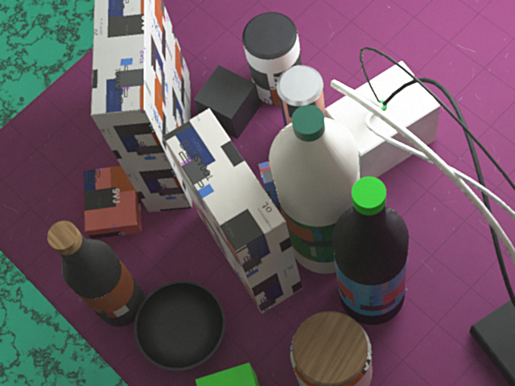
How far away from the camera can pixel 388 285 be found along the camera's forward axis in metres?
0.974

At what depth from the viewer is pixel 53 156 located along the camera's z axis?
123.6 cm

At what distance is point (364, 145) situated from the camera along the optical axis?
108.8 cm

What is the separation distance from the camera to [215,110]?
3.839 feet

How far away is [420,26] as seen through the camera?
124.8 centimetres

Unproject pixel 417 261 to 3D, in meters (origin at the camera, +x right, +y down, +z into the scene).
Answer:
(0.188, 0.081, 1.121)

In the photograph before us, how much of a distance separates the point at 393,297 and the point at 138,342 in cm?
29.9

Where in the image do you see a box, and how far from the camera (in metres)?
(110, 203), 1.168 metres

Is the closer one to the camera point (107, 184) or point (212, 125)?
point (212, 125)

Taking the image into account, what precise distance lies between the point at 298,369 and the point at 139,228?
0.974 feet

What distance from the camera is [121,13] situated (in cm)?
99.6

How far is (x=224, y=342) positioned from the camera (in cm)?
111.0

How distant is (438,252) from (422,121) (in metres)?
0.156

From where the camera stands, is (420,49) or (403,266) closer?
(403,266)

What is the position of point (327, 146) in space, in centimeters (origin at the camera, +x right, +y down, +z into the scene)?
(6.6, -4.3, 88.7)

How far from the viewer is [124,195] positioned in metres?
1.170

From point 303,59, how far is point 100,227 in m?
0.344

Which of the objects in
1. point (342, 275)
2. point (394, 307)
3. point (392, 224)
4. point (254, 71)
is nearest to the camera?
point (392, 224)
